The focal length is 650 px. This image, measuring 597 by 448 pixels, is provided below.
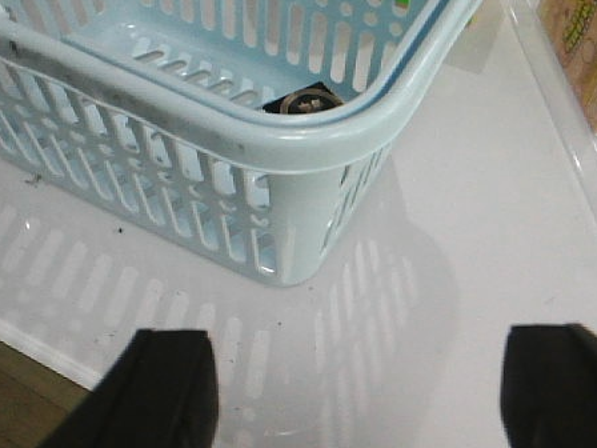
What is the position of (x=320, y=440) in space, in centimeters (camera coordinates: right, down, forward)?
(1.3, 12.2, 37.7)

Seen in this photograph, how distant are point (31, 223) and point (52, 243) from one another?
0.023 metres

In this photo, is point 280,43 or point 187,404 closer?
point 187,404

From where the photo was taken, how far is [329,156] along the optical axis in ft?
0.864

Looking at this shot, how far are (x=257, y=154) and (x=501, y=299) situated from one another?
23.9cm

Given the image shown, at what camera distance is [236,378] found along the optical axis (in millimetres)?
395

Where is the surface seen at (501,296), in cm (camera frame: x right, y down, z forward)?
(13.5, 4.8, 43.1)

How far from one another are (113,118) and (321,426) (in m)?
0.204

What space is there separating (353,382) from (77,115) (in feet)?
0.708

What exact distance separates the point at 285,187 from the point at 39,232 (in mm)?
215

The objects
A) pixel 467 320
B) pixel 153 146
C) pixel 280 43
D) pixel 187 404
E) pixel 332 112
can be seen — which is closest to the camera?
pixel 187 404

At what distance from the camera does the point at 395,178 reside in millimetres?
483

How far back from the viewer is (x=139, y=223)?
439 mm

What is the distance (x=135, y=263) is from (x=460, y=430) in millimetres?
227

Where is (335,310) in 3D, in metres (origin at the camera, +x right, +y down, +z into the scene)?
(0.024, 0.055, 0.422)

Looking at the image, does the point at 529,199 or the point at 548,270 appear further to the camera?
the point at 529,199

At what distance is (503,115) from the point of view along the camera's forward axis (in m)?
0.524

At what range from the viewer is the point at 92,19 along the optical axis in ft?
1.714

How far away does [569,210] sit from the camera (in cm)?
47.2

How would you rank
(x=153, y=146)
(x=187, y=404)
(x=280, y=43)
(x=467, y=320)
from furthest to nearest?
(x=280, y=43), (x=467, y=320), (x=153, y=146), (x=187, y=404)

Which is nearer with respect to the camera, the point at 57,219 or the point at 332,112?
the point at 332,112

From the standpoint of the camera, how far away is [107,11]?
53.0 cm

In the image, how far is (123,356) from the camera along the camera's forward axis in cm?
10.6
